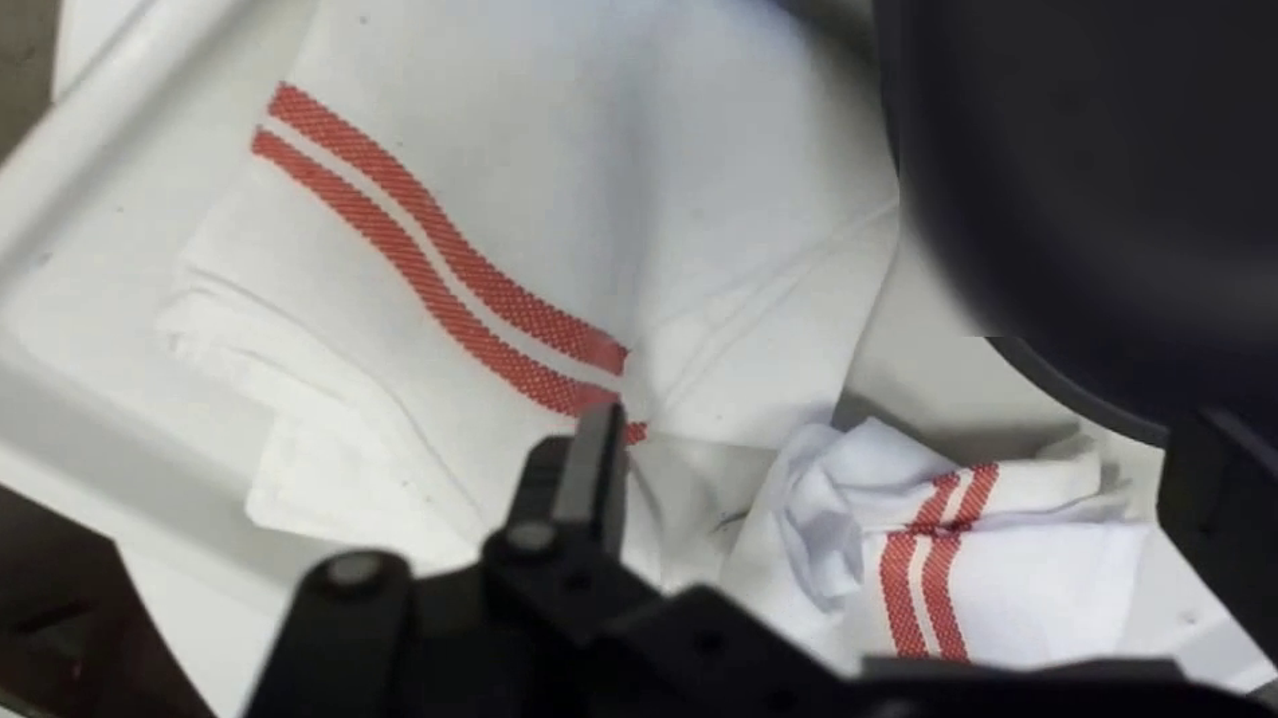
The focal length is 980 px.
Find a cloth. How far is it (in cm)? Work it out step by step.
Location: (551, 218)
Edge pixels: (255, 131), (829, 409)
Span in the image = sqrt((829 - 255)^2 + (409 - 131)^2) = 638 px
Physical span: about 18.9 cm
Distance from the camera = focal length * physical span / span in the image = 980 * 18.9 / 638 = 29.0 cm
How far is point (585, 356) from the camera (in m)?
0.293
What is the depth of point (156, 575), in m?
0.363
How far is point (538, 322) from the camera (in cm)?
28.5
